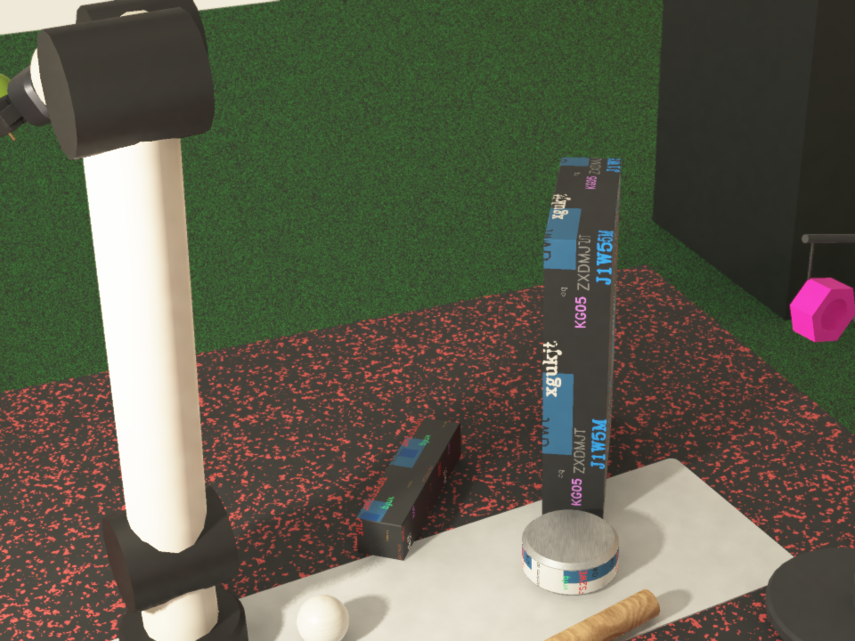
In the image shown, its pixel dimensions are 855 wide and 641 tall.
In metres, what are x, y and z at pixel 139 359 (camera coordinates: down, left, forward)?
(0.026, 0.195, 0.897)

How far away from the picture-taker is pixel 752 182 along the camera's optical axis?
2851mm

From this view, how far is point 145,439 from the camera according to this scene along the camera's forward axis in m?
0.941

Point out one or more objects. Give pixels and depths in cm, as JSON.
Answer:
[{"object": "can", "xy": [570, 552], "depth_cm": 114.2}, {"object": "box", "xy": [409, 489], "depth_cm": 122.7}]

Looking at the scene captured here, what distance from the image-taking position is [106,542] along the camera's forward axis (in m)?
1.055

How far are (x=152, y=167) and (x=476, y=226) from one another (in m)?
2.538

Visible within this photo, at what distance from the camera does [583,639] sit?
106.5 cm

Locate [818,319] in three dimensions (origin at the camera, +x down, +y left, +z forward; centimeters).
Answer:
(-0.1, -26.2, 89.1)

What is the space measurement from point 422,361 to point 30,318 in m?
1.699

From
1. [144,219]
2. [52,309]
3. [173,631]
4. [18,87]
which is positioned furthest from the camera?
[52,309]

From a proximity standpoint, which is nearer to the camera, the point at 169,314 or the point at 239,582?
the point at 169,314

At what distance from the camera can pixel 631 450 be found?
1343 mm

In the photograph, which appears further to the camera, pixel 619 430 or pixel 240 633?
pixel 619 430

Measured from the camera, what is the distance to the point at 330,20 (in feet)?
16.731

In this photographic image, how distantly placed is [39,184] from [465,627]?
287.4 centimetres

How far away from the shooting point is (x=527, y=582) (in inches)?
45.79

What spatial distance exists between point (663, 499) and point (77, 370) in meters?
1.766

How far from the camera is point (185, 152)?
3.873 m
